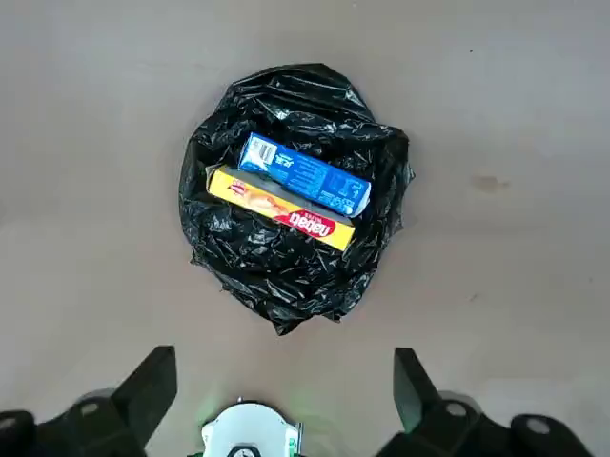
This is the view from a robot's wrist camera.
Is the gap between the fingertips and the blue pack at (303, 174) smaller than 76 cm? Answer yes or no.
Yes

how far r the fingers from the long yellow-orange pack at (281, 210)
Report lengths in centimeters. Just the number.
34

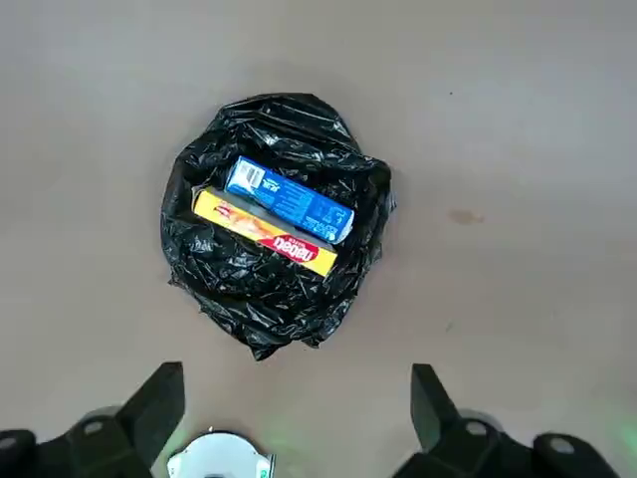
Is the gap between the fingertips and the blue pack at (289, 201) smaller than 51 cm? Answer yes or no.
Yes

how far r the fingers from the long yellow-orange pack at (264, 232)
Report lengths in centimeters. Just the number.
36

